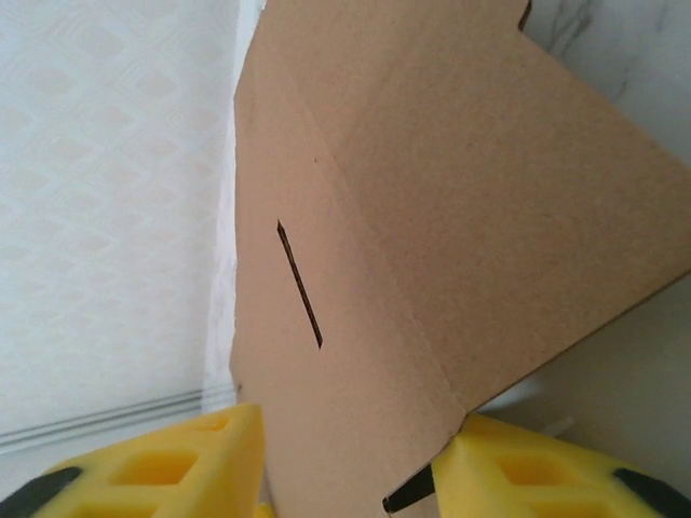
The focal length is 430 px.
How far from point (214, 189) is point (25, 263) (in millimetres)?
210

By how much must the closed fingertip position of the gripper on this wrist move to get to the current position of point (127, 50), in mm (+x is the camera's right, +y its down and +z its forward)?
(-160, -192, 216)

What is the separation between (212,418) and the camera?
0.082 meters

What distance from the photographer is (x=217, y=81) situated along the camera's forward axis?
13.93 inches

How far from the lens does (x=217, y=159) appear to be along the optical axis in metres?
0.421

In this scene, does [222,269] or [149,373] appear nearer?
[222,269]

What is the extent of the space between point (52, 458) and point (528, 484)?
3.235ft

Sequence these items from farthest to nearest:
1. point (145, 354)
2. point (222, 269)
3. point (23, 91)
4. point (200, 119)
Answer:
point (145, 354)
point (222, 269)
point (200, 119)
point (23, 91)

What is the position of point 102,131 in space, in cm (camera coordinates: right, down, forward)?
(-20.3, -11.0, 35.3)

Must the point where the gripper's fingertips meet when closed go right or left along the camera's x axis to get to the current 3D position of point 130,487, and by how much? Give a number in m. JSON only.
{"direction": "left", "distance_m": 0.030}

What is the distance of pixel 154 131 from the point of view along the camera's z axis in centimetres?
37.1

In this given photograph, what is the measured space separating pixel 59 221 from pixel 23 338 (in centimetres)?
23.2

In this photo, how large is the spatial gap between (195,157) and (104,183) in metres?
0.088

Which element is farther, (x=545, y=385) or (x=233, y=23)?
(x=233, y=23)

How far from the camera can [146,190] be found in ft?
1.379

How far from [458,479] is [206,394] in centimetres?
76.1

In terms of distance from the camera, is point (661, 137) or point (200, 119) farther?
point (200, 119)

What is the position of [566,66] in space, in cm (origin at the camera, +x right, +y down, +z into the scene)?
(4.2, -3.7, 8.0)

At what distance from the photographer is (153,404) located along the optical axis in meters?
0.882

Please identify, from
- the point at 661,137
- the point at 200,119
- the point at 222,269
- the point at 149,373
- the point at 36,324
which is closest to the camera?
the point at 661,137

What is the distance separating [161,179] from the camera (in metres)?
0.417

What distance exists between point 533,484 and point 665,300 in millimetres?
37

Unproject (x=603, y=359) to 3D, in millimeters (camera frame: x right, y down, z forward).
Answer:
(49, 18, 79)

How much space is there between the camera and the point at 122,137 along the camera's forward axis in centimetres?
36.4

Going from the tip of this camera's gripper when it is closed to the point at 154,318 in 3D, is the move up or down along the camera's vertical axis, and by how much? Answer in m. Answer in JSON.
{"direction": "down", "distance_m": 0.047}

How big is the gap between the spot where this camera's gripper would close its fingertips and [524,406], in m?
0.041

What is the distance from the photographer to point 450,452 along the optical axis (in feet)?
0.249
